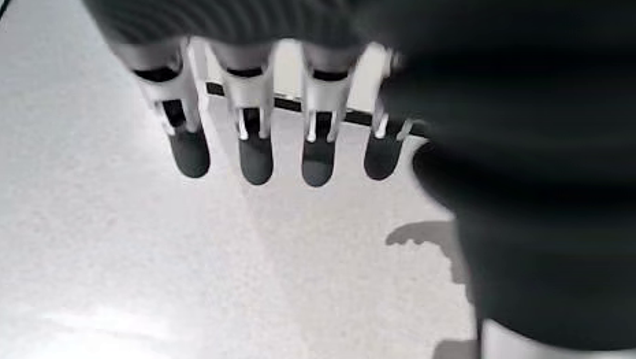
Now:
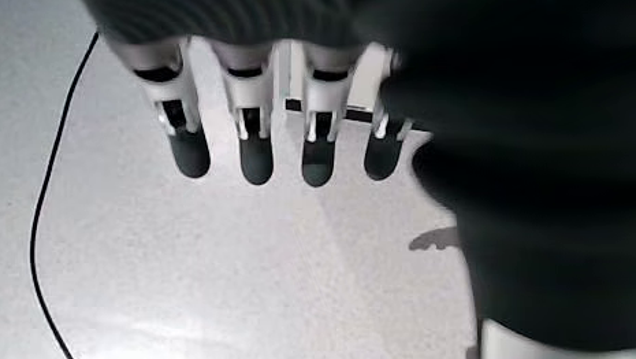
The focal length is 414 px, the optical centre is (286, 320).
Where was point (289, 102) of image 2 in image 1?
[209, 85]
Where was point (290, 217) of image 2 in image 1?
[209, 203]
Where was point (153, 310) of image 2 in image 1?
[62, 298]
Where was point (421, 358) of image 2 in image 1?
[336, 346]
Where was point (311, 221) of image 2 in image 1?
[230, 208]
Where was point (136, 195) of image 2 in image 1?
[44, 177]
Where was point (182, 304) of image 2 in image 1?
[93, 293]
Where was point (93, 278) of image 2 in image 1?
out of view
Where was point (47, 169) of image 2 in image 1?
out of view
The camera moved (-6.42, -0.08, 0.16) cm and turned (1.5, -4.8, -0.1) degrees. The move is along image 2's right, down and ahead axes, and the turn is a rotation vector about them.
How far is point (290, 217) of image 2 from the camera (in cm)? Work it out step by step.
Match in image 1: (209, 203)
Lens distortion: small
Without the rotation = (209, 203) rotated by (-1.5, 4.8, 0.1) degrees = (245, 216)
Parallax in x = 245 - 290 = -45 px
Pixels from centre = 245 - 286 = -41 px
Depth = (focal length * move right - pixels from centre * move ahead) / parallax = (414 * (-6.42) - (-41) * 0.16) / (-45) = (-2657.88 - (-6.56)) / (-45) = -2651.32 / (-45) = 58.9 cm
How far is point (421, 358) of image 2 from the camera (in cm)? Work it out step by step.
Match in image 1: (336, 346)
Lens distortion: small
Without the rotation = (336, 346) rotated by (-1.5, 4.8, 0.1) degrees = (372, 357)
Parallax in x = 372 - 421 = -49 px
Pixels from centre = 372 - 286 = 86 px
Depth = (focal length * move right - pixels from centre * move ahead) / parallax = (414 * (-6.42) - 86 * 0.16) / (-49) = (-2657.88 - 13.76) / (-49) = -2671.64 / (-49) = 54.5 cm
